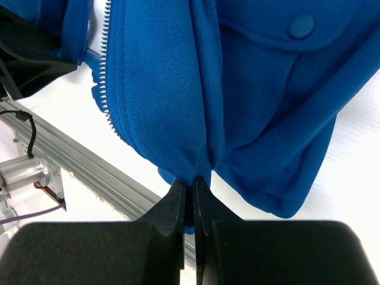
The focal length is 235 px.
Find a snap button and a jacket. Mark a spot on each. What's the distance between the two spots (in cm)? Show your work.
Snap button: at (301, 25), depth ≈ 14.4 cm
Jacket: at (267, 89), depth ≈ 17.9 cm
Offset in the image plane ≈ 3.4 cm
Depth offset = 17.9 - 14.4 = 3.5 cm
Total distance = sqrt(offset in the image plane^2 + depth offset^2) = sqrt(3.4^2 + 3.5^2) = 4.9 cm
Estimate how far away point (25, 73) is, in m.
0.27
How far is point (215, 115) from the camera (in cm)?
13.9
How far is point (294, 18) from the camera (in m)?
0.15
